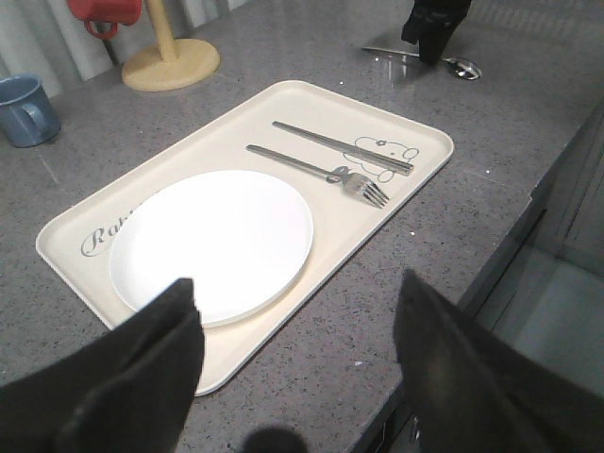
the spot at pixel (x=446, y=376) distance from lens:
9 centimeters
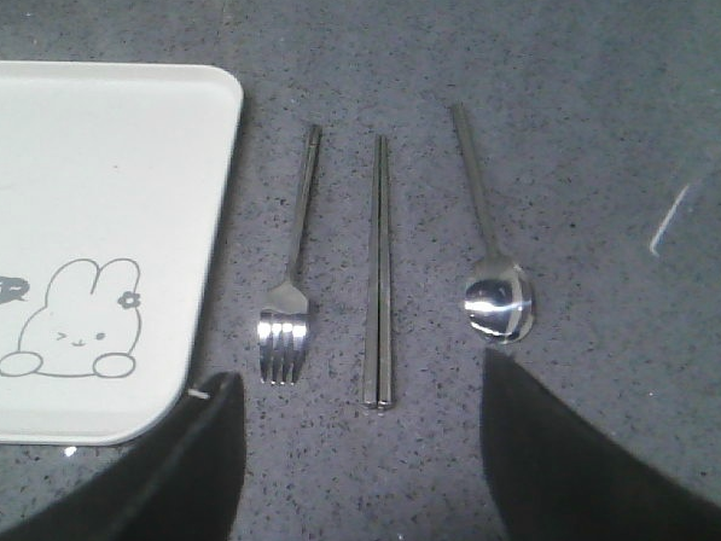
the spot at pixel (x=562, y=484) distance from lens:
8 centimeters
